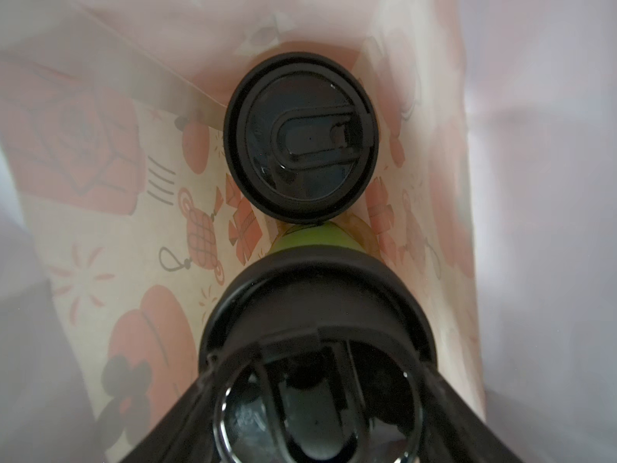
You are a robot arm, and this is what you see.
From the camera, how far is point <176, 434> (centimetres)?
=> 6.5 centimeters
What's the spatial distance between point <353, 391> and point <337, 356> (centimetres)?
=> 1.2 centimeters
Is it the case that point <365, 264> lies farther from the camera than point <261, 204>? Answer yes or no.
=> no
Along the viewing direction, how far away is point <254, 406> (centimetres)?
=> 7.7 centimeters
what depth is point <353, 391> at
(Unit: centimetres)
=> 7.6 centimeters
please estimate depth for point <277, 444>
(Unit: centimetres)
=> 7.9 centimeters
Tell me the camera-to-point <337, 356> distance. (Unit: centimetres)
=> 7.4 centimeters
